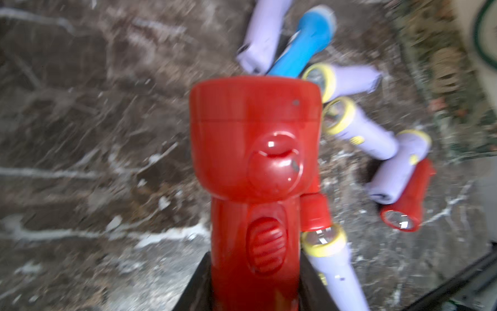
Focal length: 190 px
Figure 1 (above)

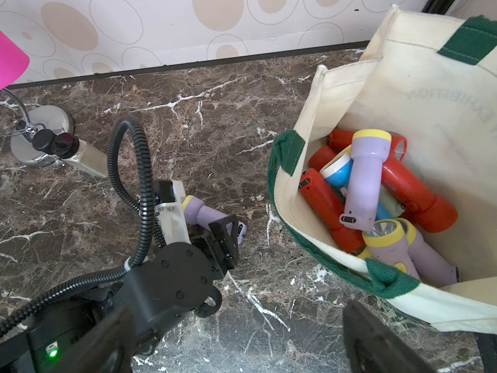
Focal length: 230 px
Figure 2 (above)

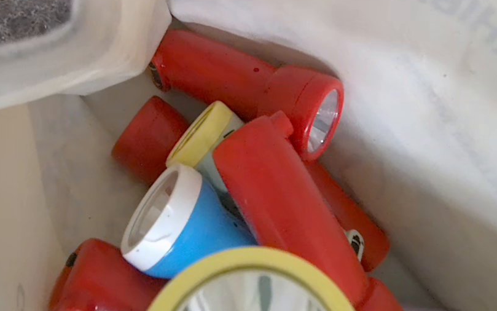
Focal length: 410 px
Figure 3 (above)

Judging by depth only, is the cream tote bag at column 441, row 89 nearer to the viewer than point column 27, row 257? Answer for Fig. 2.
yep
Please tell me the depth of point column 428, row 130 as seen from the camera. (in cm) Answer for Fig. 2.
around 31.8 centimetres
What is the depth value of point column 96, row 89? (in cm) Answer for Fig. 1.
around 16.5 centimetres
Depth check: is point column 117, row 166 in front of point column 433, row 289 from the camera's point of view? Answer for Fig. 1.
yep
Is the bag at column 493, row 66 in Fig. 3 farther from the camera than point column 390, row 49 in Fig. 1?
nope
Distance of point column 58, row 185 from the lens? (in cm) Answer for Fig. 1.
around 14.7 centimetres
